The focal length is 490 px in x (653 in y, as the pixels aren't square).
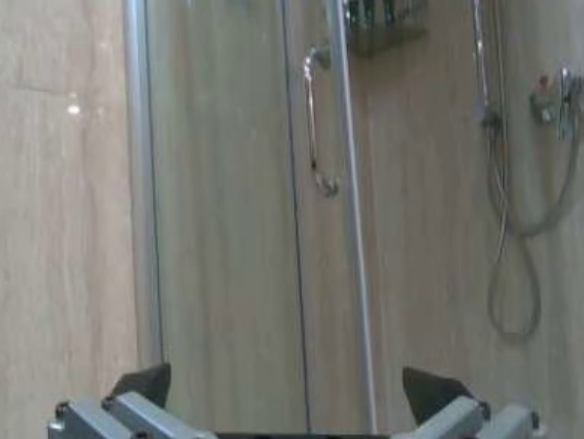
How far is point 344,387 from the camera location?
26.50 inches

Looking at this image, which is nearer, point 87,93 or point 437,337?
point 87,93

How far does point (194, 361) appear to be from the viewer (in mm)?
861

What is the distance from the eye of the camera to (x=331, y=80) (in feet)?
2.274

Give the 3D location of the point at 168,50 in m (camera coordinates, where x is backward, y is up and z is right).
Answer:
(-0.931, 0.247, -0.241)

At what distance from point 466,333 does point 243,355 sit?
802mm

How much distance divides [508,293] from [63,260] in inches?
42.04

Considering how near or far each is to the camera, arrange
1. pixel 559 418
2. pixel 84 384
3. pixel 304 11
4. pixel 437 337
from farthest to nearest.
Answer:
pixel 437 337
pixel 559 418
pixel 84 384
pixel 304 11

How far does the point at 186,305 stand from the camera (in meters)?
0.884

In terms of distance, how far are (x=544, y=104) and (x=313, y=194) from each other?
83.7cm

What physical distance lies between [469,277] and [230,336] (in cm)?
80.7

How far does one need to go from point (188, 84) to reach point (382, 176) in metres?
0.810

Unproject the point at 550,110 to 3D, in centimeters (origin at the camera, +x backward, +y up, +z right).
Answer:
(-123.5, 20.2, 63.3)

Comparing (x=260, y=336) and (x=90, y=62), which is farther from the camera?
(x=90, y=62)

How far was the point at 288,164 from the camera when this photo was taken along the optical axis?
2.316ft

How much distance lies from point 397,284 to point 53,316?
99.5 centimetres

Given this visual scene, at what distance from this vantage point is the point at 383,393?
1.446 m

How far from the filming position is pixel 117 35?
3.065ft

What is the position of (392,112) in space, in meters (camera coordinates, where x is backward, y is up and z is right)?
(-1.520, 0.250, 0.305)

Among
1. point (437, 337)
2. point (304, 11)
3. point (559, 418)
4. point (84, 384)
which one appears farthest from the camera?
point (437, 337)

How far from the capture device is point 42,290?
797 mm

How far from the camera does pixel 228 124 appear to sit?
2.636 feet
